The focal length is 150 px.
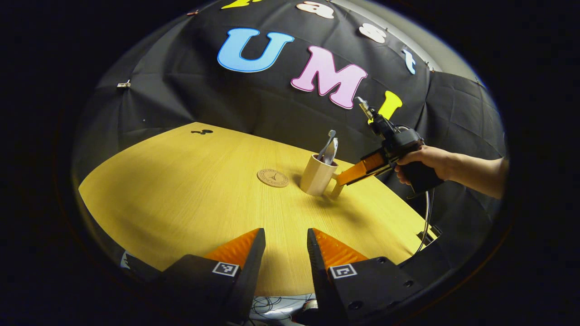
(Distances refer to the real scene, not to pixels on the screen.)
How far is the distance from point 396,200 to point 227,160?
76.5 centimetres

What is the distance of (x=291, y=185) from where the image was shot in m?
0.39

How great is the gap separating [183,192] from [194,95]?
2.014ft

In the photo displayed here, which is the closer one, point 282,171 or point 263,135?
point 282,171

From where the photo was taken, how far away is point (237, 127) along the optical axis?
70.1 centimetres

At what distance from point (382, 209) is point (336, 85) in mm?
655

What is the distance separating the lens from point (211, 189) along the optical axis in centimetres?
25.8

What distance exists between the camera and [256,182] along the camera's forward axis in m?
0.35

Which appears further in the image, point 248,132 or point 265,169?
point 248,132

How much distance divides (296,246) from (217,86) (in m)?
0.75

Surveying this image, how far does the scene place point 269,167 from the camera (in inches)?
18.06

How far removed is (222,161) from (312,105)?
1.702 ft

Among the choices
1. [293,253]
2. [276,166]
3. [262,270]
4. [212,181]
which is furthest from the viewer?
[276,166]

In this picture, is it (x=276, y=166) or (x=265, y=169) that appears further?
(x=276, y=166)

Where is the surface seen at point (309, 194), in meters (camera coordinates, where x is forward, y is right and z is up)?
(0.376, 0.054, -0.083)

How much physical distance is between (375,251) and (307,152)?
25.45 inches

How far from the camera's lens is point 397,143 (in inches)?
8.13

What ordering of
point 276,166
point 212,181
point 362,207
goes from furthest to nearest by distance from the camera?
point 276,166
point 362,207
point 212,181

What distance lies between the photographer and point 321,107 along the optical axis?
0.66 meters

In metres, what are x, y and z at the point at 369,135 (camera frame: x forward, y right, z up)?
(0.773, 0.493, 0.215)

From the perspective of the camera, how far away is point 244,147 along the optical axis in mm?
542

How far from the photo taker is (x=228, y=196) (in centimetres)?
26.0

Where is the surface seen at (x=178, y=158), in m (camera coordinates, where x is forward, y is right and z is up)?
(0.302, -0.295, 0.025)
